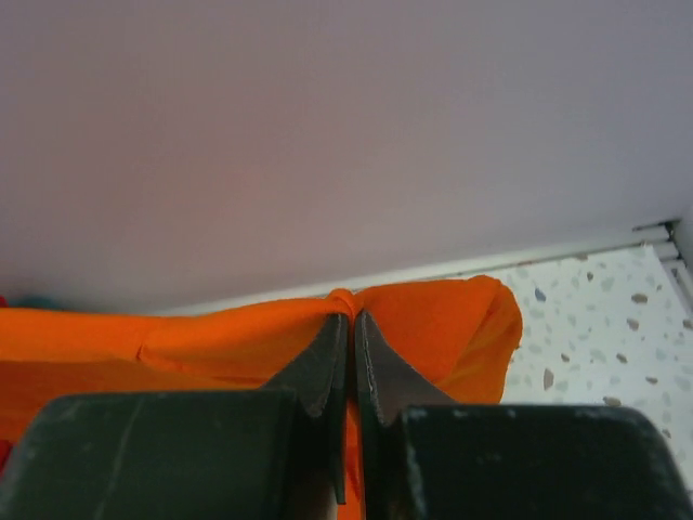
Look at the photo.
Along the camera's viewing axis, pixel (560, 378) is 54 cm out.
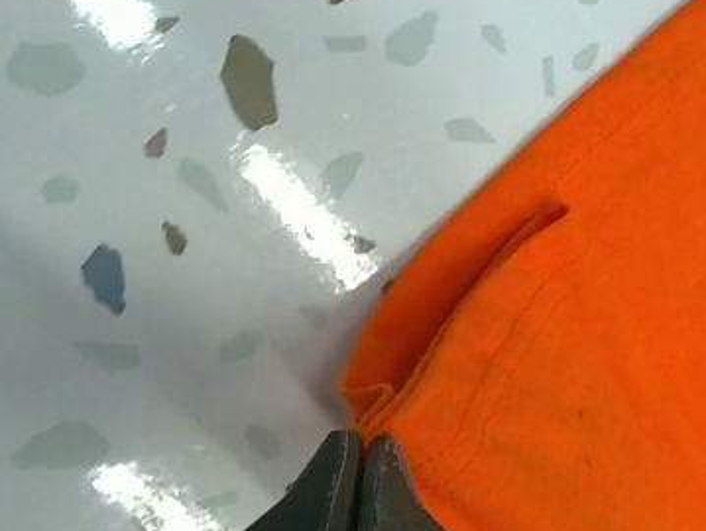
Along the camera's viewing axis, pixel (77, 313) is 18 cm out.
